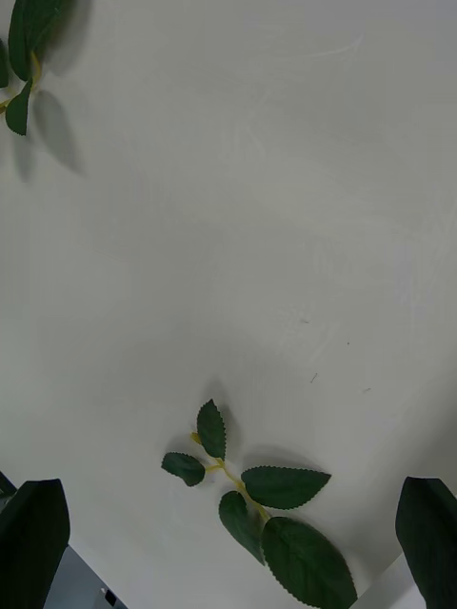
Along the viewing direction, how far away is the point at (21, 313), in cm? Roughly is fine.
35 cm
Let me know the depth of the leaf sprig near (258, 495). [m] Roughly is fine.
0.24 m
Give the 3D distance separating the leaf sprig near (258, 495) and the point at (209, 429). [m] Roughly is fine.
0.05 m
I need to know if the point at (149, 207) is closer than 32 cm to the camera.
yes
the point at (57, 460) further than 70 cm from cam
no
